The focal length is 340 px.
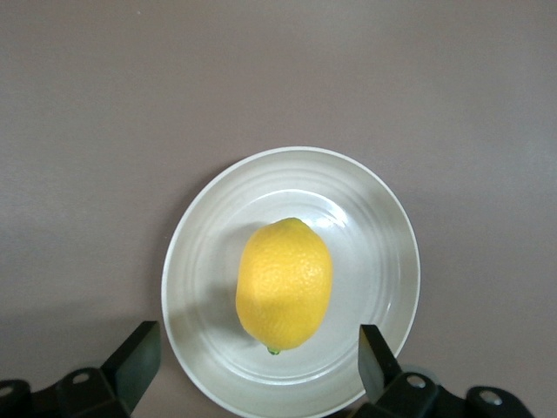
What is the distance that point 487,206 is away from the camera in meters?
0.32

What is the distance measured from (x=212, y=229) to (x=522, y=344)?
331mm

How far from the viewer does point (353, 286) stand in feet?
0.88

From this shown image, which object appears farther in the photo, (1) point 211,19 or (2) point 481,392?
(1) point 211,19

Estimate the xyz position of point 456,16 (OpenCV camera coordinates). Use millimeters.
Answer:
(165, -185, 315)

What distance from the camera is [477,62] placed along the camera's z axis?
32.2cm

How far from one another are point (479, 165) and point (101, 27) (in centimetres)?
33.5

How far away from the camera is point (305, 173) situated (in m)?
0.25

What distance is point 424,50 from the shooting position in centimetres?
30.3

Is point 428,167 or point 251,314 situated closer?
point 251,314

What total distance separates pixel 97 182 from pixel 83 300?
7.8 centimetres

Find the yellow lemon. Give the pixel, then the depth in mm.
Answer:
(285, 282), 193 mm

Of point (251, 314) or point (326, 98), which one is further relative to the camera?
point (326, 98)

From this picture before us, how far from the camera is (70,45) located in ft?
0.71

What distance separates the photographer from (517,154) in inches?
13.25

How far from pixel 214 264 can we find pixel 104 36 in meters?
0.17

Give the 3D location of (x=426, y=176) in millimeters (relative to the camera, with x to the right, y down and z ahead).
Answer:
(131, -33, 302)

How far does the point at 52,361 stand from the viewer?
0.700 feet

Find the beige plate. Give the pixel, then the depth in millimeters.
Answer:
(374,252), 271 millimeters
